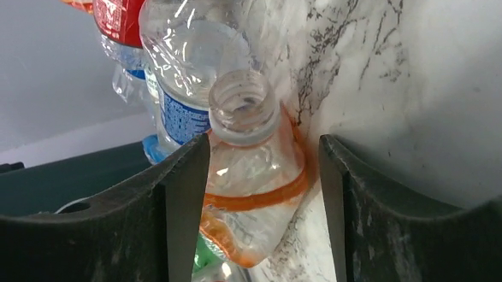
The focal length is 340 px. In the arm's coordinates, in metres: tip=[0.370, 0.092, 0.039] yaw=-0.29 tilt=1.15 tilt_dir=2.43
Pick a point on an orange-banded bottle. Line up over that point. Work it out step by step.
Orange-banded bottle: pixel (252, 175)
Going straight down, the gripper lands at: (263, 143)
Gap right in the picture ≈ 0.005 m (measured parallel to the ground, though from here the point appears left of the landing spot)
Gap up in the picture ≈ -0.011 m
Picture right, in the arm's axes = (cos(yaw), sin(yaw)) = (cos(-0.29), sin(-0.29)) = (0.958, -0.286)
Picture up, in the arm's axes = (-sin(yaw), cos(yaw)) = (0.286, 0.958)
Move = gap right × picture right + gap up × picture up = 0.005 × (0.958, -0.286) + (-0.011) × (0.286, 0.958) = (0.002, -0.012) m
Goal = tip + move = (0.370, 0.092) + (0.002, -0.012) = (0.372, 0.080) m
Distance to move = √(0.002² + (-0.012)²) = 0.012 m
Lined up to begin with (within 0.02 m)? 0.012 < 0.02, so yes
